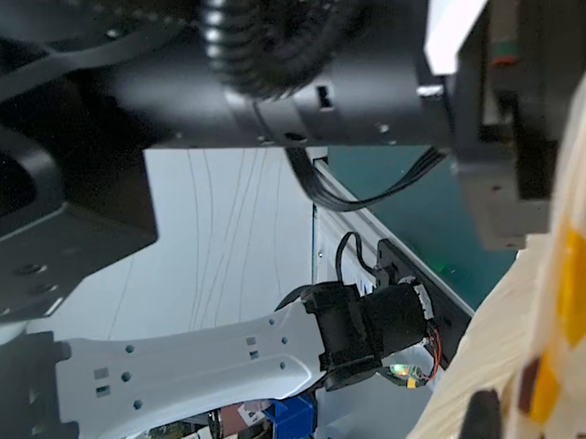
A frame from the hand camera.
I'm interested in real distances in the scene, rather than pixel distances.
The Euclidean distance from the point at (196,353) to the point at (166,383) measures 0.03 metres.
Comparing the point at (340,308) with the point at (33,424), the nearer to the camera is the point at (33,424).
Measured from the camera, the point at (306,126) is 0.15 metres away.
The photo places the point at (430,316) at a depth of 0.59 metres.
Comparing the point at (461,390) and the point at (196,353), the smaller distance from the camera belongs to the point at (461,390).
As far as I can tell, the point at (166,383) is 0.45 metres from the camera.
Measured in 3D, the distance from the point at (33,424) to the point at (461,390) is 0.31 metres.
